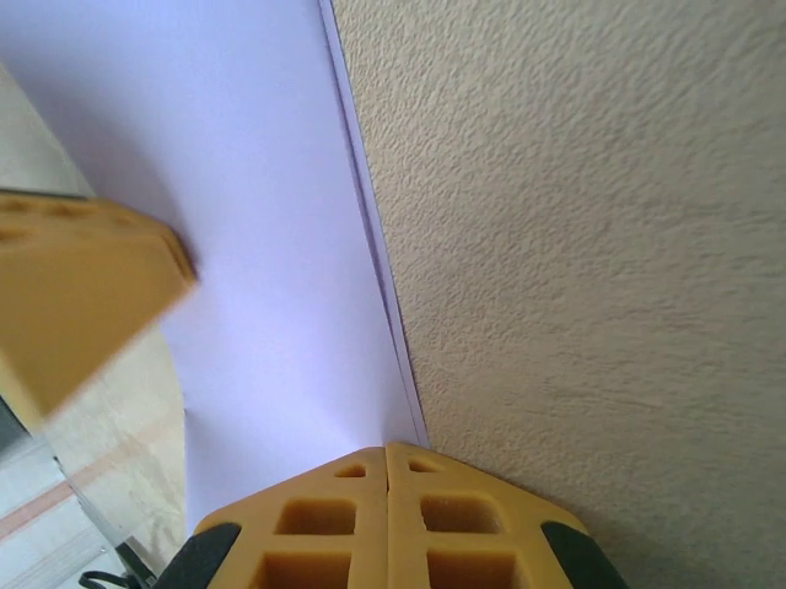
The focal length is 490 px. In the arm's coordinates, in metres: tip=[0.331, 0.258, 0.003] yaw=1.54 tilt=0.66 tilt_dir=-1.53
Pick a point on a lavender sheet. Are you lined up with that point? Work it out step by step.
Lavender sheet: at (246, 221)
Where the gripper would land if lowered vertically: (393, 465)
Error right in the image ≈ -0.033 m
Error up in the image ≈ 0.043 m
Image right, in the arm's axes = (cos(yaw), sin(yaw)) = (cos(1.54), sin(1.54)) = (0.031, 1.000)
Image up, in the arm's axes = (-sin(yaw), cos(yaw)) = (-1.000, 0.031)
Move = error right * image right + error up * image up = -0.033 * (0.031, 1.000) + 0.043 * (-1.000, 0.031) = (-0.044, -0.032) m
Target = tip + move = (0.331, 0.258) + (-0.044, -0.032) = (0.287, 0.226) m
Length of the move = sqrt((-0.044)^2 + (-0.032)^2) = 0.054 m
Lined up (within 0.02 m)? 0.054 >= 0.02, so no
